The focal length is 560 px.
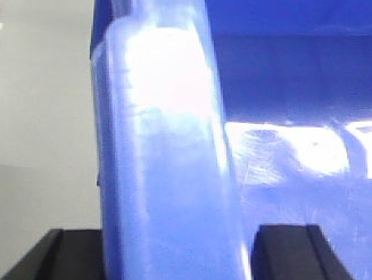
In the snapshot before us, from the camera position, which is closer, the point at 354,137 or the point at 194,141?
the point at 194,141

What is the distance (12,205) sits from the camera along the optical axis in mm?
1089

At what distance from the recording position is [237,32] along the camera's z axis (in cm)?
32.1

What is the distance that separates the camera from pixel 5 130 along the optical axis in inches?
46.70

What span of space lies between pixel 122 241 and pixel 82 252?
12mm

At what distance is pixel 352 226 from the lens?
0.289 metres

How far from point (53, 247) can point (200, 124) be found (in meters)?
0.035

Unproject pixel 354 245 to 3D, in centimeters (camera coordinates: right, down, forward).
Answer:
(8.3, 5.2, 28.5)

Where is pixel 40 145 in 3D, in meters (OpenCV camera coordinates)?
(-0.308, 0.011, 1.181)

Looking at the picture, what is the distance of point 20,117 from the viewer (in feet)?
3.966

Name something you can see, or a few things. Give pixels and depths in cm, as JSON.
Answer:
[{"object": "blue bin", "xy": [368, 136], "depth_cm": 31.7}]

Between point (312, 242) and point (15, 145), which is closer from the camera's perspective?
point (312, 242)

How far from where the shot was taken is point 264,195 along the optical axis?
28.5 centimetres

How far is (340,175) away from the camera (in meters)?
0.302

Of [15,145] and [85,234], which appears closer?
[85,234]

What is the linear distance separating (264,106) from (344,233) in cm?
7.9

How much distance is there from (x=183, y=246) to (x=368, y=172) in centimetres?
23.8

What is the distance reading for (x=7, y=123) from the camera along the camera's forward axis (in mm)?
1194
